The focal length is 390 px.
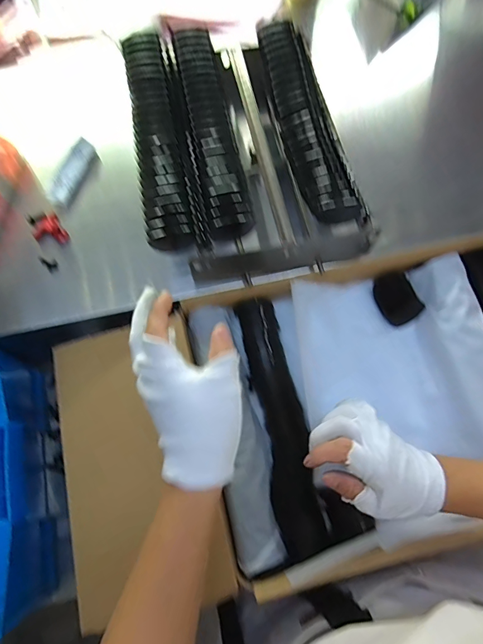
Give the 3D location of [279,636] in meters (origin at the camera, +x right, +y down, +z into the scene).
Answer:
(0.039, 0.323, 0.399)

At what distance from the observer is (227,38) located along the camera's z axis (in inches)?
23.50

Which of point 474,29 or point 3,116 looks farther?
point 474,29

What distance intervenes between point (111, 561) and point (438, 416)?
0.391m

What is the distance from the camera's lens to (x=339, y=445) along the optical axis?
34.1 cm

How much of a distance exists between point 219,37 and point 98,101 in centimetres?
21.2

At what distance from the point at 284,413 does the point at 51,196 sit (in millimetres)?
391

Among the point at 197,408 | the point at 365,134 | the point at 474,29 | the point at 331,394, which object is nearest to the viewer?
the point at 197,408

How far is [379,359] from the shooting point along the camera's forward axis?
0.479m

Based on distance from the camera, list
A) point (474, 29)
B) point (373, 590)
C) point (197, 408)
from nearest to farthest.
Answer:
point (197, 408) → point (373, 590) → point (474, 29)

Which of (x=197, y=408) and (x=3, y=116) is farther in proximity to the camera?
(x=3, y=116)

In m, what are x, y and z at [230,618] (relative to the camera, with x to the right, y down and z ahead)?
(-0.015, 0.409, 0.535)

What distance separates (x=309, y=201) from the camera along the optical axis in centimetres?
41.3

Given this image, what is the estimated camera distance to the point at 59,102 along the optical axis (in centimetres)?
58.3

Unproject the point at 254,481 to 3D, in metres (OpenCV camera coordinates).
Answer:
(0.013, 0.167, 0.407)

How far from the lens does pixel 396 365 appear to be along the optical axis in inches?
18.64

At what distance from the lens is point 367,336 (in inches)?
19.22

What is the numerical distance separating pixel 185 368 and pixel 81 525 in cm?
24.1

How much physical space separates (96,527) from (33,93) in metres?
0.611

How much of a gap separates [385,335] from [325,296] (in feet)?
0.297

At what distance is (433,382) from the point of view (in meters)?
0.456

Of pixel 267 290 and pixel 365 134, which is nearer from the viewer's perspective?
pixel 267 290

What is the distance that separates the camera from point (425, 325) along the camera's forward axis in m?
0.486
